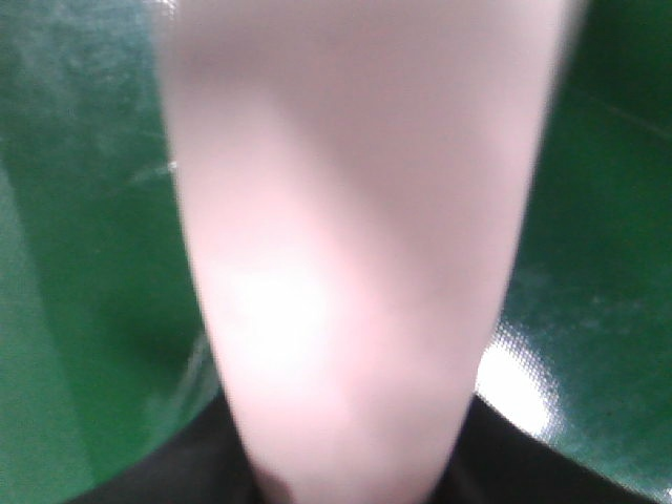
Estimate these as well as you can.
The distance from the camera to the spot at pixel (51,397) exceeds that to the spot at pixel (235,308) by 7.5 centimetres.
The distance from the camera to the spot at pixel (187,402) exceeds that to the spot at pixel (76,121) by 3.3 centimetres.
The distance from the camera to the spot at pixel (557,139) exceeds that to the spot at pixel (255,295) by 4.2 centimetres.
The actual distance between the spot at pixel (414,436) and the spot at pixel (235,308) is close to 3.1 centimetres.
